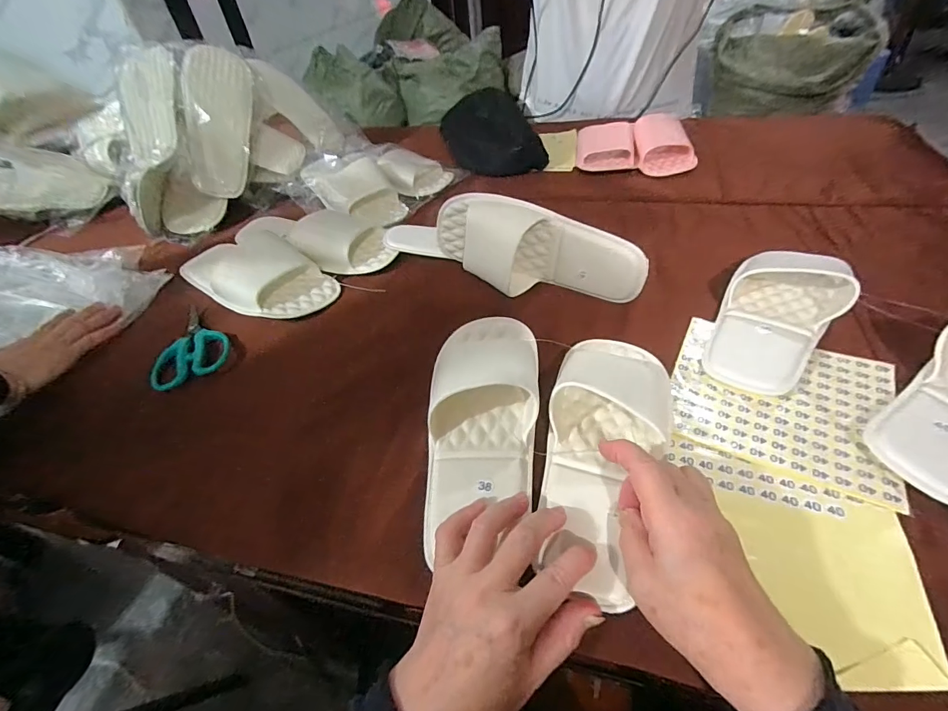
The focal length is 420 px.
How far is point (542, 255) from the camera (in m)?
0.44
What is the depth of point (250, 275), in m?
0.52
